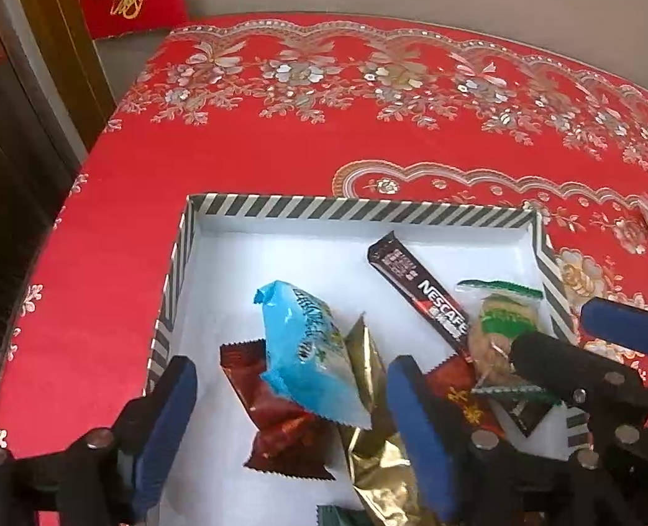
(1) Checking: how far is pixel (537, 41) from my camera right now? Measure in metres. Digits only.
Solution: 0.458
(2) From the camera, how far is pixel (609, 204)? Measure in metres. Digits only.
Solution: 0.292
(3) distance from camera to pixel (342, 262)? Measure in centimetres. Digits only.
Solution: 23.5
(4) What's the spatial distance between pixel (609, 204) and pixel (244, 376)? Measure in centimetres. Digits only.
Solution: 35.7
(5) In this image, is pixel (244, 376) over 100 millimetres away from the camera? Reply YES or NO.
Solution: YES.
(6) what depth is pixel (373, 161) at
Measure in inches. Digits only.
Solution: 11.4
